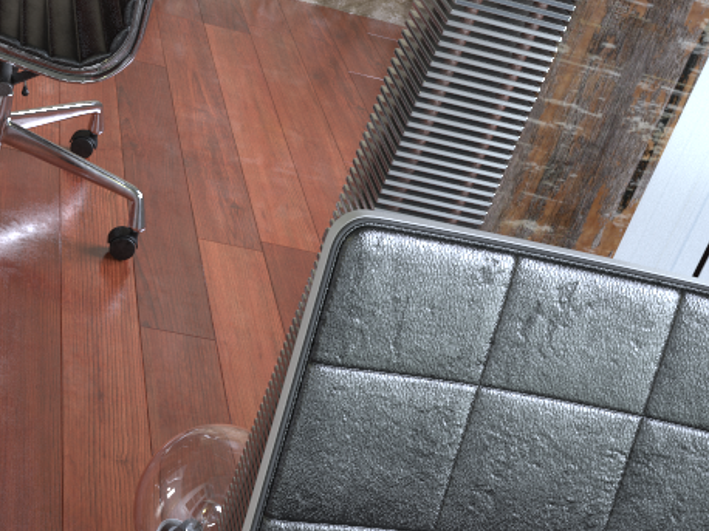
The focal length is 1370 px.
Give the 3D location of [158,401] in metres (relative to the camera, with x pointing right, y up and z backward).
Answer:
(-0.33, -0.22, -2.30)

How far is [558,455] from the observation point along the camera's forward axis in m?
1.10

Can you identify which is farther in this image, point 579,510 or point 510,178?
point 510,178

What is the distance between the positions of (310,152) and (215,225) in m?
0.55

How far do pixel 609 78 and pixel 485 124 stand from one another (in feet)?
0.41

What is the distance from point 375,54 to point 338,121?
2.06 ft

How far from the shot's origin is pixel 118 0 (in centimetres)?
238

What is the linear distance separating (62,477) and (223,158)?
1254 mm

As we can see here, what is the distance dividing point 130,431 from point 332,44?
7.03ft

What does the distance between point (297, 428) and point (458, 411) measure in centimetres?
13

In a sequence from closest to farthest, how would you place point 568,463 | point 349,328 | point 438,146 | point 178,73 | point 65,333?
1. point 349,328
2. point 568,463
3. point 438,146
4. point 65,333
5. point 178,73

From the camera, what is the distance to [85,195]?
280 cm

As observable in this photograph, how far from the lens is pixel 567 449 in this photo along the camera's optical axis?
1.10 metres

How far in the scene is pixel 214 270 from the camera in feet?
8.94

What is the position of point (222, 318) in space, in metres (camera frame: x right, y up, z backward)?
(-0.25, -0.10, -2.58)

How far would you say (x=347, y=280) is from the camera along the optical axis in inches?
39.0

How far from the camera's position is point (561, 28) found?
126 centimetres

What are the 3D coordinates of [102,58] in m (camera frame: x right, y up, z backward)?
(-0.43, 0.35, -2.29)

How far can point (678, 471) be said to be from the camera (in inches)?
44.4

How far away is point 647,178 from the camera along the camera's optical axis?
138cm

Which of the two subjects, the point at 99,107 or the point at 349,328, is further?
the point at 99,107

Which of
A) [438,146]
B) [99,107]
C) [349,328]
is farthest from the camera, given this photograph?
[99,107]

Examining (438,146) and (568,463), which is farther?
(438,146)
